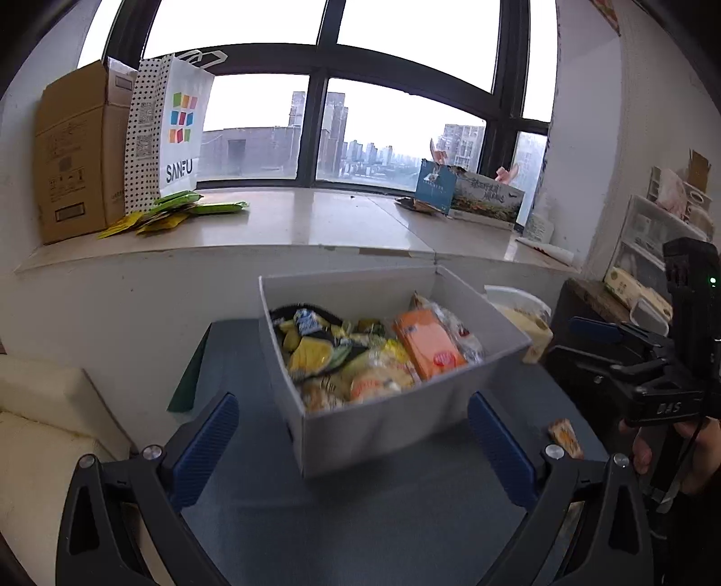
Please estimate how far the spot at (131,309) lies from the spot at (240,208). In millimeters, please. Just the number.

292

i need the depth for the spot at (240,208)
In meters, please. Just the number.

0.502

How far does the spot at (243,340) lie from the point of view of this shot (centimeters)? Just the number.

40.2

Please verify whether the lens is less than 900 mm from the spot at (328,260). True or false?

True

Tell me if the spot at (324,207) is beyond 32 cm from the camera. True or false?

True

